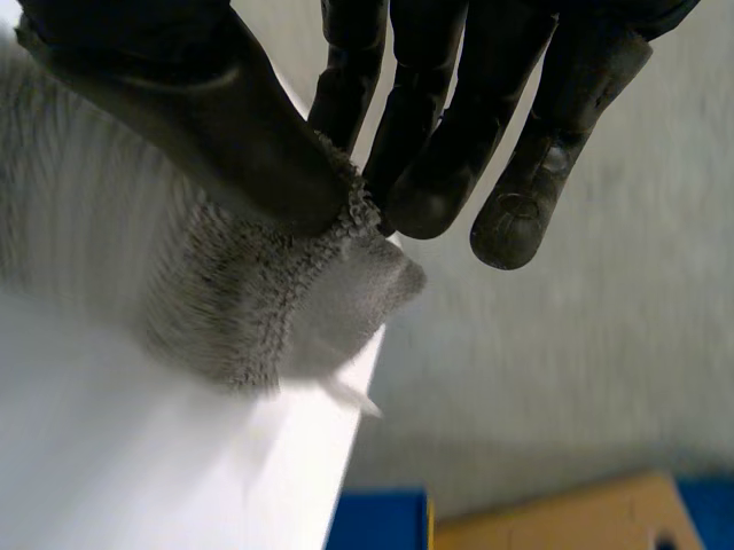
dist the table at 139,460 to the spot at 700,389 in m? 0.77 m
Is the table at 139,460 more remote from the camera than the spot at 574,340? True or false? False
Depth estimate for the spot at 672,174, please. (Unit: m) 0.55 m
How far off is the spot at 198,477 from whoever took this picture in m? 0.23 m
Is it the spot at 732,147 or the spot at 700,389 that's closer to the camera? The spot at 732,147
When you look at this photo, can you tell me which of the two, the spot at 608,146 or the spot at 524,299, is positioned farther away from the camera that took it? The spot at 524,299
